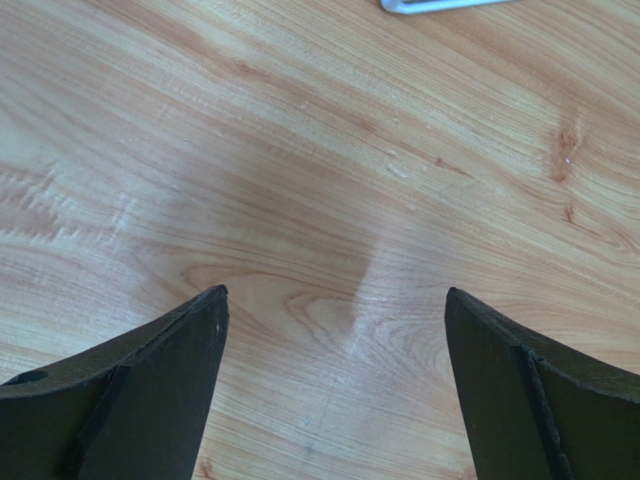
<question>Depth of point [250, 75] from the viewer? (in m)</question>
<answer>0.175 m</answer>
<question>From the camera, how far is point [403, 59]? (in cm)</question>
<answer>18.8 cm</answer>
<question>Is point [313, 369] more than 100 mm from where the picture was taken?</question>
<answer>yes</answer>
